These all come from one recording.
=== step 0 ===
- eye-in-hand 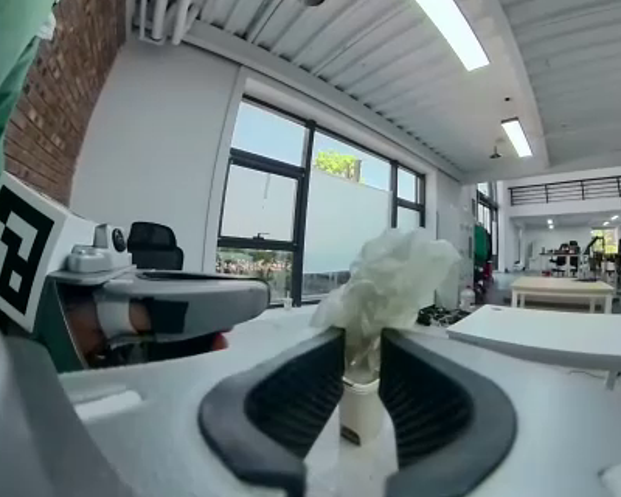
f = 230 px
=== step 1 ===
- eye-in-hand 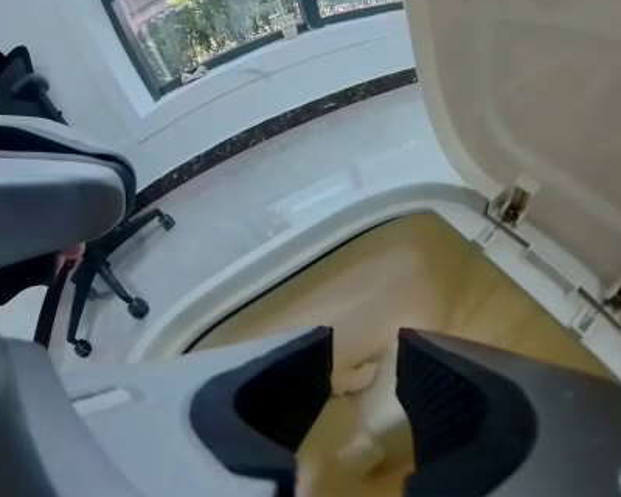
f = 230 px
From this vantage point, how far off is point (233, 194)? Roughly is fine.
1.0 m.

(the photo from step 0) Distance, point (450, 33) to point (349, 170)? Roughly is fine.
2.2 m.

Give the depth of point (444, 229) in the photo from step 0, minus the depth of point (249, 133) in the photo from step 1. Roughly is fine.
2.6 m.

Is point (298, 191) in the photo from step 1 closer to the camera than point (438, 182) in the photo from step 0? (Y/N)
Y.

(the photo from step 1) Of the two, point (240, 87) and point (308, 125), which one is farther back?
Point (308, 125).

